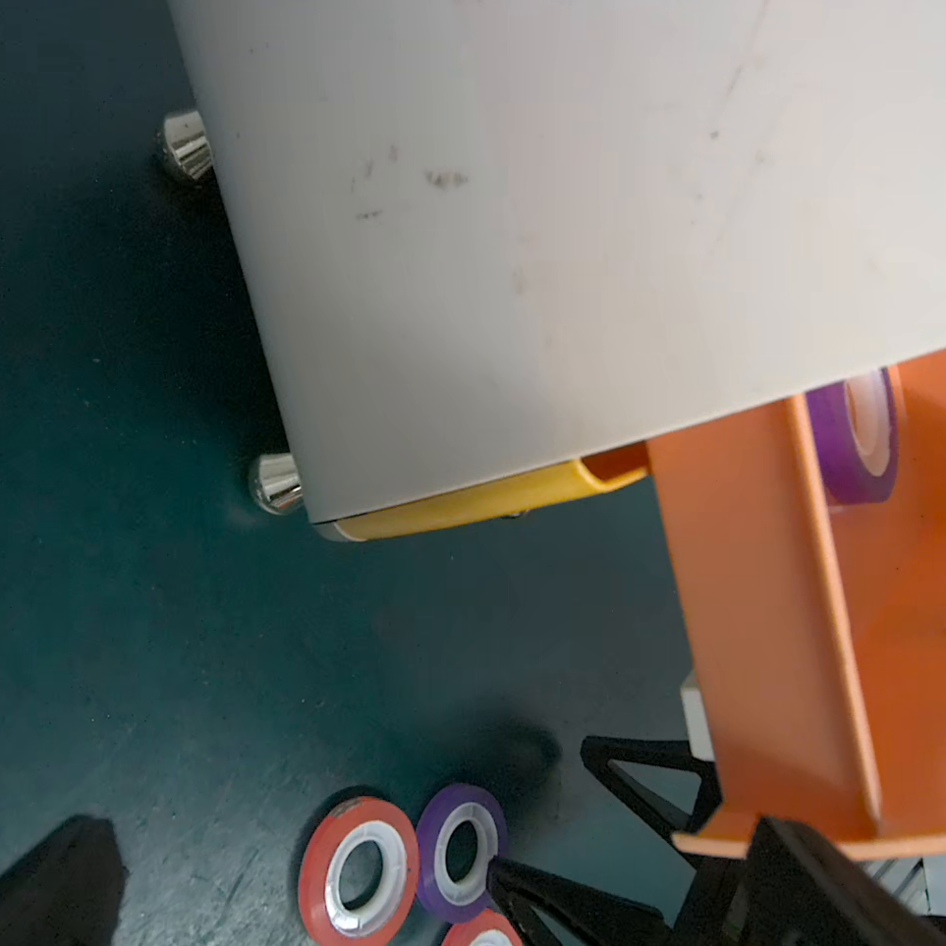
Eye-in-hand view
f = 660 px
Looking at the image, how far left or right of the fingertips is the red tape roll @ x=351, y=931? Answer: left by 3.4 centimeters
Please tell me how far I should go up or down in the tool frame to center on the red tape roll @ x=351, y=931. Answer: down by 17.4 centimeters
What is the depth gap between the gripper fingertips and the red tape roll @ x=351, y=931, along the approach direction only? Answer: about 9.5 centimeters
